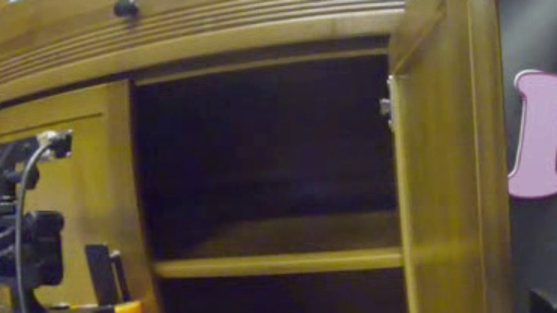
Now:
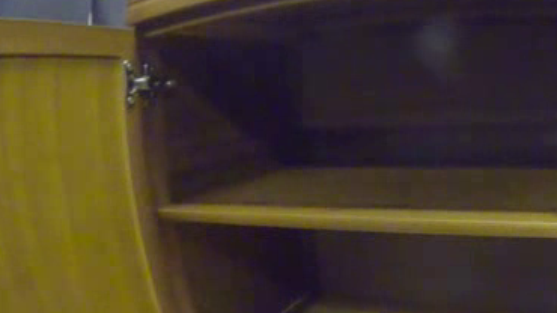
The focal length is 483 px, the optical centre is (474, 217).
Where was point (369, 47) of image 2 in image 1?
[168, 113]
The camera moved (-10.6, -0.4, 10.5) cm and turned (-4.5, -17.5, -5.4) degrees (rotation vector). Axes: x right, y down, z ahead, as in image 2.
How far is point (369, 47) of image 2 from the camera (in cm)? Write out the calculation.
Match in image 1: (168, 113)
Lens distortion: too large to triangulate
Depth by eye ≈ 64.9 cm
